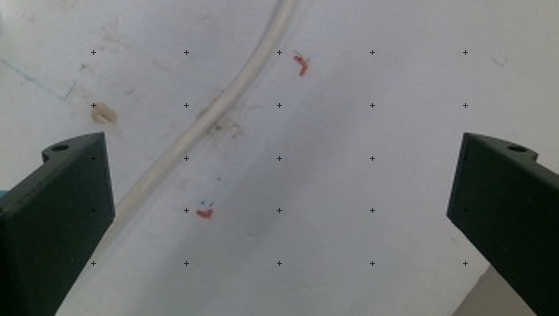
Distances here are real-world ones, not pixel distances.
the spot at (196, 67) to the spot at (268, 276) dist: 122 mm.
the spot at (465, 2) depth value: 202 mm.
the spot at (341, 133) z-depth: 207 mm.
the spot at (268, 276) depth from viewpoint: 213 mm.
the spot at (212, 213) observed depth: 209 mm.
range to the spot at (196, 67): 202 mm.
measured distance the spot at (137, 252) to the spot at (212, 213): 49 mm.
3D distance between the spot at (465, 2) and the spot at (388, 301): 164 mm.
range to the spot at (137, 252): 211 mm.
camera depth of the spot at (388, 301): 216 mm.
